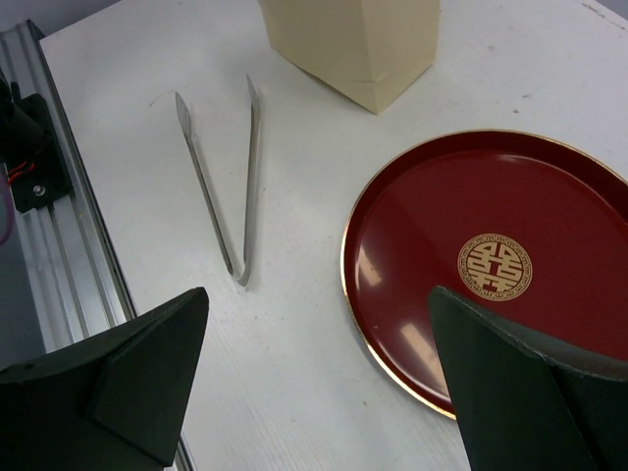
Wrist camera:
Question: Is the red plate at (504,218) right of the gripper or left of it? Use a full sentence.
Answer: The lateral correction needed for the red plate is to the right.

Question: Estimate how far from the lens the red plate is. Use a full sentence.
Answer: The camera is separated from the red plate by 15.7 inches.

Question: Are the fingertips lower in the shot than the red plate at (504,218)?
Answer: Yes.

